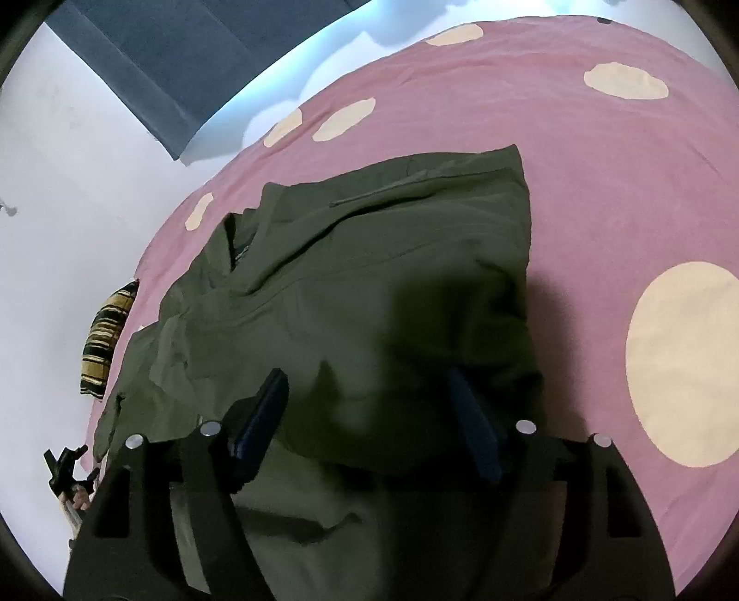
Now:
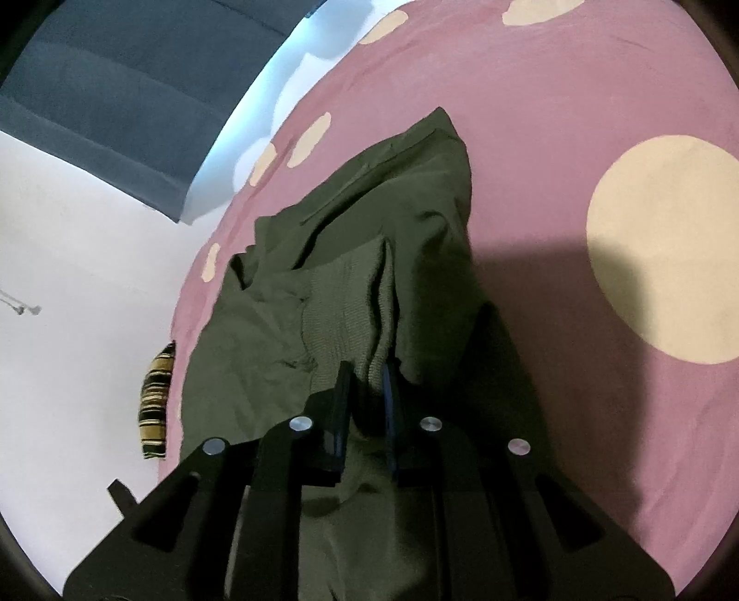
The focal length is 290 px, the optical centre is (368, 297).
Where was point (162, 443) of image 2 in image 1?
[102, 384]
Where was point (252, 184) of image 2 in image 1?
[266, 144]
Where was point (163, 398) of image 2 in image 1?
[113, 337]
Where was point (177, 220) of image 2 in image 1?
[176, 157]
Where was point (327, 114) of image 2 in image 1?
[372, 100]
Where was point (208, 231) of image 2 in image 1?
[204, 178]
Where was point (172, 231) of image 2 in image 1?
[168, 167]
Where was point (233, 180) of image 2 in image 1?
[245, 134]
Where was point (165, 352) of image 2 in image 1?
[126, 289]
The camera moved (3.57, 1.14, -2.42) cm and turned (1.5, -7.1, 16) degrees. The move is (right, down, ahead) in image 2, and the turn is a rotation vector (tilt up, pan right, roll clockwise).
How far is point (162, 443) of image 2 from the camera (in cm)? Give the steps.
Same point in image 1: (102, 384)
Lens distortion: too large to triangulate
Depth by eye ≈ 65.1 cm
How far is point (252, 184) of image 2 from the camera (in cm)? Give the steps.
Same point in image 1: (266, 144)
Lens distortion: too large to triangulate
Depth by eye ≈ 58.3 cm
